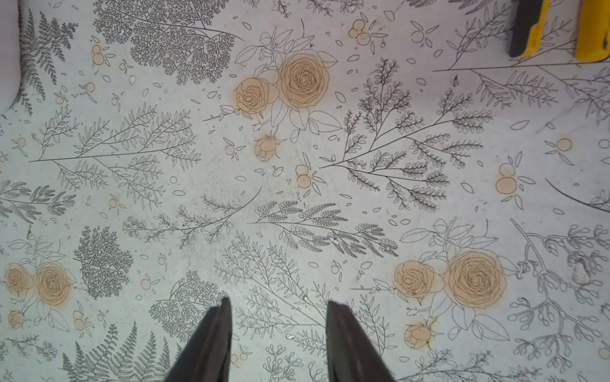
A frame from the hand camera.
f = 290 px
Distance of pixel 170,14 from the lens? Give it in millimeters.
219 mm

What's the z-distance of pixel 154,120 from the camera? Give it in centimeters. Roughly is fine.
23 cm

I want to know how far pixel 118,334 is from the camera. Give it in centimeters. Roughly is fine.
27 cm

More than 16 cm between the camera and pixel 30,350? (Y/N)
Y

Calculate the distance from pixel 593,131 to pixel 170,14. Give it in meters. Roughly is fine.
0.32 m

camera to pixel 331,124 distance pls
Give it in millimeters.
223 mm

